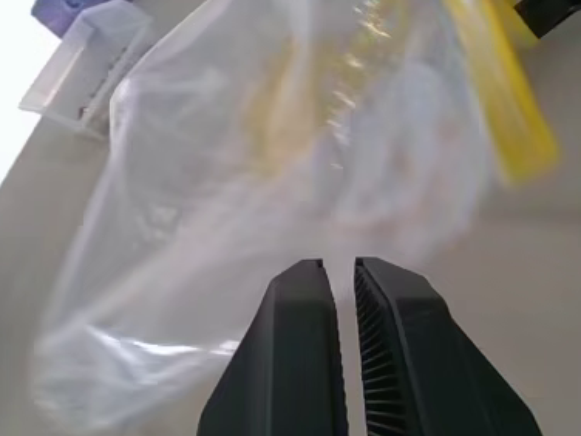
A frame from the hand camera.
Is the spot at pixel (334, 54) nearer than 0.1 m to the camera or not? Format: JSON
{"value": false}
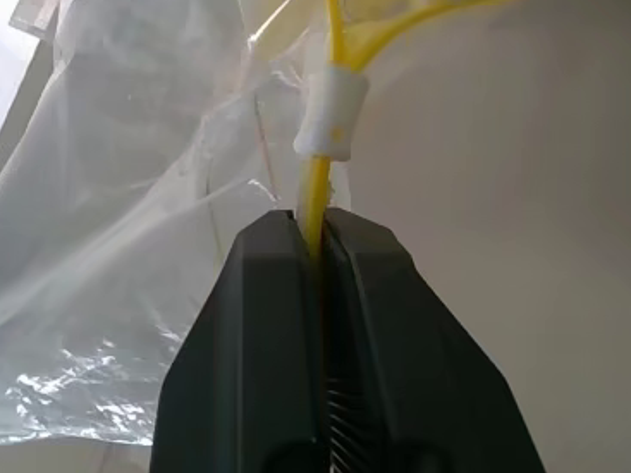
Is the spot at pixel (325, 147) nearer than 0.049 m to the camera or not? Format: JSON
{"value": false}
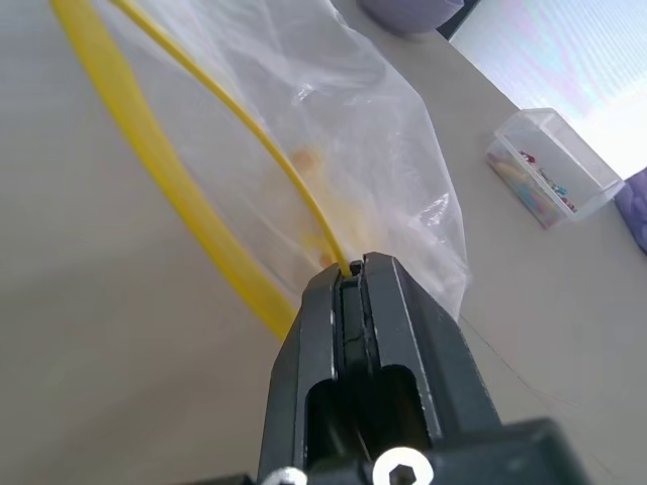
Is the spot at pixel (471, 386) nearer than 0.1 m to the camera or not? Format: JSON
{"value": true}
